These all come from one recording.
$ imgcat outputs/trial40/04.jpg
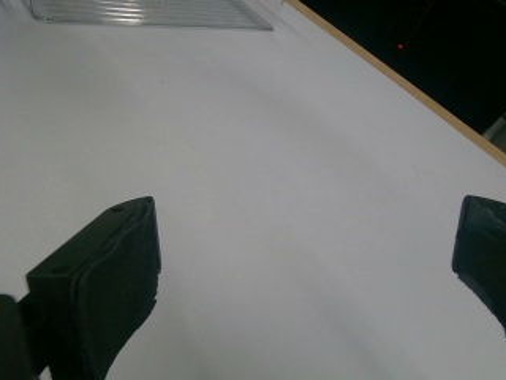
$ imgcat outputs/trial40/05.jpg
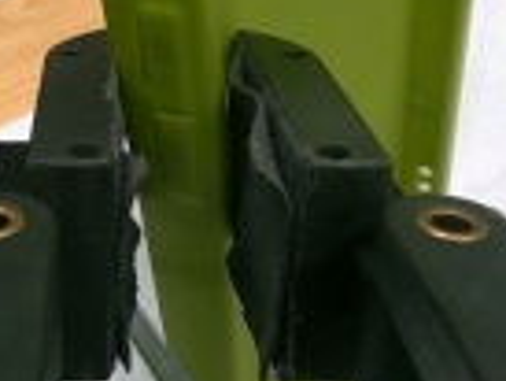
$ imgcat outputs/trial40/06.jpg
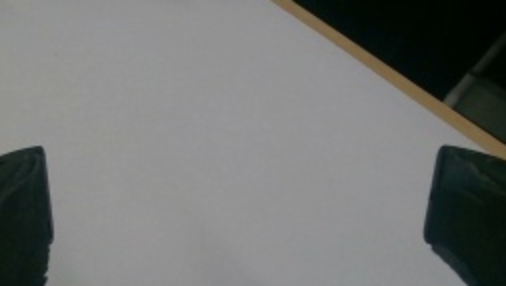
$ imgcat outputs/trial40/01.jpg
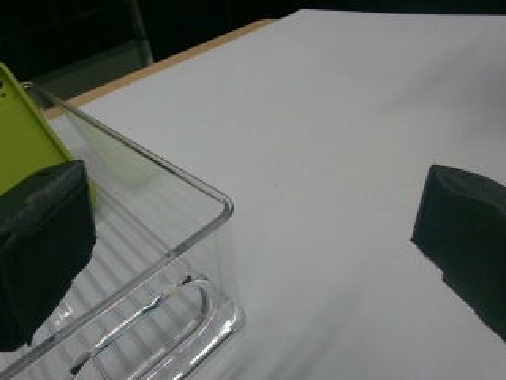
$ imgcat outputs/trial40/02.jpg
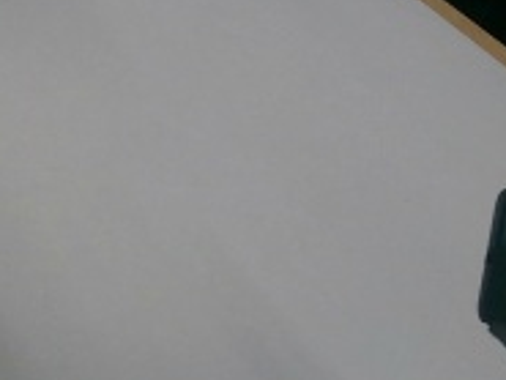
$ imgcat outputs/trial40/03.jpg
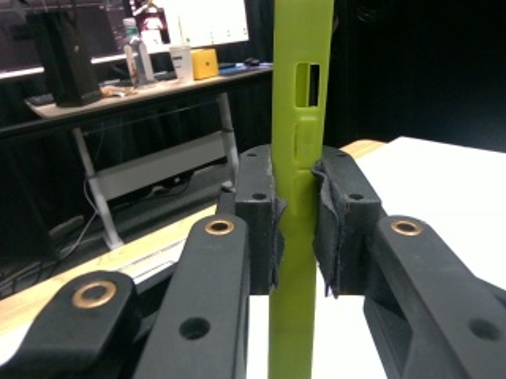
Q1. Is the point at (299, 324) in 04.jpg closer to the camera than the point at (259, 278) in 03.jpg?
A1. no

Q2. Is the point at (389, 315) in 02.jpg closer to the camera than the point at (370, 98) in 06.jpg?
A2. yes

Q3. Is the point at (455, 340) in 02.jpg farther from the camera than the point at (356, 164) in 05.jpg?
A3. yes

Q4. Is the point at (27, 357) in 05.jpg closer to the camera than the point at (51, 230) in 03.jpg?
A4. yes

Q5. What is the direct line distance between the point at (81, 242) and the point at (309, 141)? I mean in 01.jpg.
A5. 239 millimeters

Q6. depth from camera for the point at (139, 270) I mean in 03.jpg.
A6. 404 millimeters

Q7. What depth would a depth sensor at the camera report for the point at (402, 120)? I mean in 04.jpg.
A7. 357 millimeters

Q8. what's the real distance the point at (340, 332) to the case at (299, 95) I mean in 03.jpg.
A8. 246 millimeters

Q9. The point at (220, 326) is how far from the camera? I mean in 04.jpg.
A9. 153 millimeters

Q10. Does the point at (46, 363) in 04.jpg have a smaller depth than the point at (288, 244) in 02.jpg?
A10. yes

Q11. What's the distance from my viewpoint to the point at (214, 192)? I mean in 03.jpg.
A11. 2096 millimeters

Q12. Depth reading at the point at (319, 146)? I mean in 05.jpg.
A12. 86 millimeters

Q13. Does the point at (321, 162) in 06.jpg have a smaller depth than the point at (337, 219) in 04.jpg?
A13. no

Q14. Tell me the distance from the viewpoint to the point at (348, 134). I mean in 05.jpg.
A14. 89 millimeters

